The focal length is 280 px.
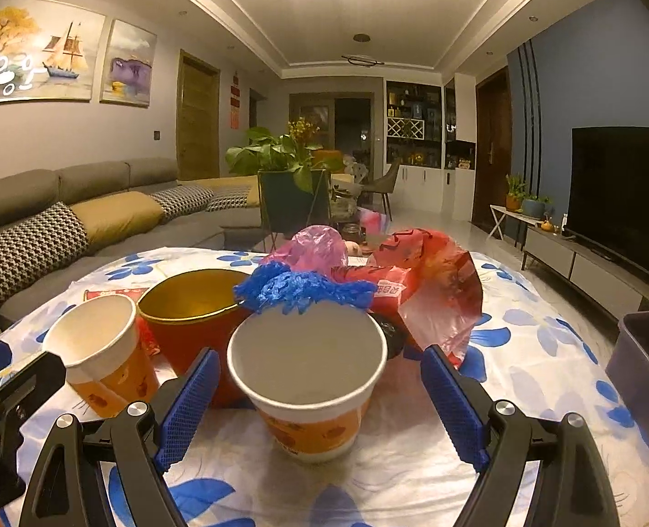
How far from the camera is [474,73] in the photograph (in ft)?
10.39

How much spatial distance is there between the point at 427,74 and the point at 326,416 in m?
5.43

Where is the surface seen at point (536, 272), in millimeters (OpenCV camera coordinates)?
(1828, 46, 1929)

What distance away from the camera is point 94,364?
100 millimetres

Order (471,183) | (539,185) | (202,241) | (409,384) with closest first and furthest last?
(409,384) → (202,241) → (539,185) → (471,183)

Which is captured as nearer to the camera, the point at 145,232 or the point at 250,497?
the point at 250,497

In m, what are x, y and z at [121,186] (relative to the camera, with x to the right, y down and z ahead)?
(-1.430, -0.567, 1.574)

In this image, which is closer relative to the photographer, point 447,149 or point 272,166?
point 272,166

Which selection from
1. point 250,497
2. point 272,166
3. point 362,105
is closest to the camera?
point 250,497

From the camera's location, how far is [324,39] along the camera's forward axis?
3085mm

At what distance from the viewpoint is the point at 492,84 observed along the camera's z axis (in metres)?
2.88

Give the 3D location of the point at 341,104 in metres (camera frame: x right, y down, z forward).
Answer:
(0.317, -2.890, 4.539)

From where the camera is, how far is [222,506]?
0.10 meters

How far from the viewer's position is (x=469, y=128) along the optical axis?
3663 millimetres

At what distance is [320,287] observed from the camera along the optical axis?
0.430ft

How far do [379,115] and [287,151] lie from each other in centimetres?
471.0

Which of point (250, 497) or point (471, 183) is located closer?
point (250, 497)

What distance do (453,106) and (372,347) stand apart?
16.458 feet

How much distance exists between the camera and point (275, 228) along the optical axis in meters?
0.69

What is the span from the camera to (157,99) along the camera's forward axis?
6.446 ft

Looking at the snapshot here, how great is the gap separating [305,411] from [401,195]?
16.481ft

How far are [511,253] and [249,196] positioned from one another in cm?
251.6

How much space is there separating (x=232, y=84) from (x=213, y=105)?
0.63m
